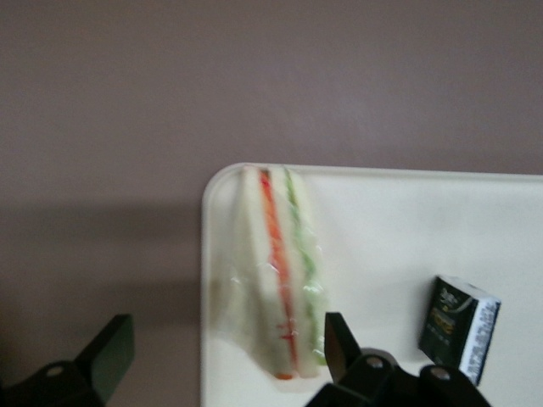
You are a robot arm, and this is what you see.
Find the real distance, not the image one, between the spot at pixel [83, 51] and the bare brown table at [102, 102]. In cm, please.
about 3.9 cm

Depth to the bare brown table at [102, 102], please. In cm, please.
about 25.4 cm

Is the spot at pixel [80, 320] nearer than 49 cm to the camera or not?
yes

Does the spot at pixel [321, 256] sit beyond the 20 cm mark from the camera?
yes

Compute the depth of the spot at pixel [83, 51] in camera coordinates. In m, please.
about 0.248 m

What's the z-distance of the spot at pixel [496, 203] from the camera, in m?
about 0.304 m

